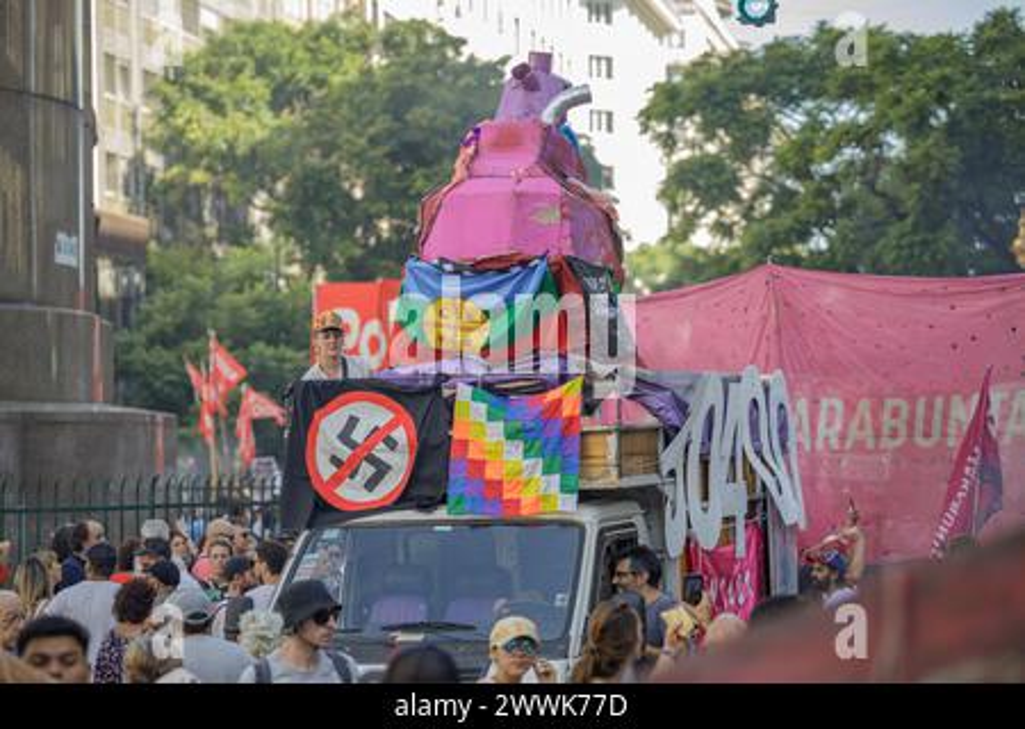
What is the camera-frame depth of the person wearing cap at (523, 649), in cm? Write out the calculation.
Opposite edges: (480, 679), (556, 679)
Physical span across the view: about 26.0 cm
Span in pixels = 556 - 480 = 76 px
Focal length: about 2290 px
Depth = focal length * physical span / span in pixels = 2290 * 26.0 / 76 = 783.4 cm
